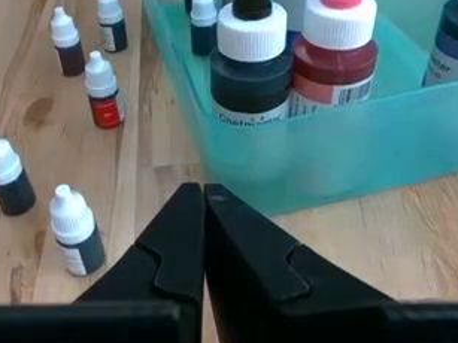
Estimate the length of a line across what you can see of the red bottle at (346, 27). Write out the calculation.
Actual span ≈ 2.6 cm
Edge pixels: (304, 24), (371, 29)
Apparent span = √((371 - 304)² + (29 - 24)²) = 67 px
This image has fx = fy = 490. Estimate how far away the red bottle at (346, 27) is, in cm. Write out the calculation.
Distance = focal length × actual span / apparent span = 490 × 2.6 / 67 = 19.0 cm
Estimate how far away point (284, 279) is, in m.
0.064
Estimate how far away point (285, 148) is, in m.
0.195
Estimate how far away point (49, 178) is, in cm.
26.7
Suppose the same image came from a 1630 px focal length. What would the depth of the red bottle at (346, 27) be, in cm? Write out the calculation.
Distance = focal length × actual span / apparent span = 1630 × 2.6 / 67 = 63.3 cm
